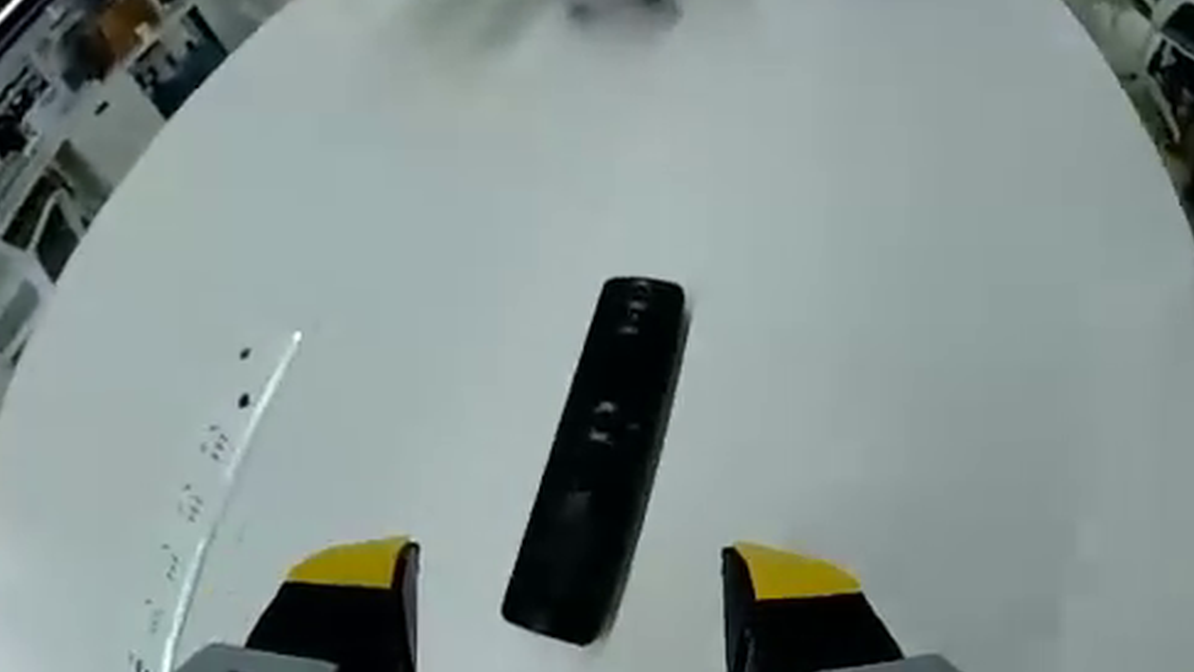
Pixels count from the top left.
1. Would the black remote at x=582, y=533 make it through a 93 millimeters-wide passage?
Yes
